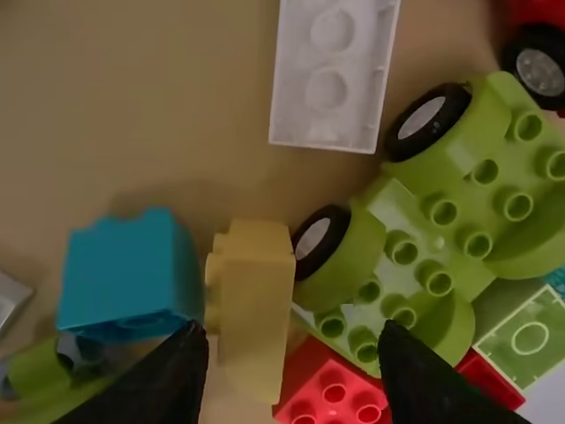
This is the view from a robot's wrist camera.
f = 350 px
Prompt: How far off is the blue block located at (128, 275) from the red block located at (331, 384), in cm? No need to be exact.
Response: 8

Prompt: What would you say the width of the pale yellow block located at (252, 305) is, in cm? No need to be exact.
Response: 2

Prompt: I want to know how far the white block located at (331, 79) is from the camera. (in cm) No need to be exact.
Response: 10

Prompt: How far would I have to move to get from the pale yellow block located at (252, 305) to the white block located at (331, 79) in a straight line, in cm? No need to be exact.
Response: 7

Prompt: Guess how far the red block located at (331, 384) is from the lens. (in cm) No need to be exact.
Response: 12

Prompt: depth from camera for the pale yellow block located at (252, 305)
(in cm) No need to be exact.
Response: 9

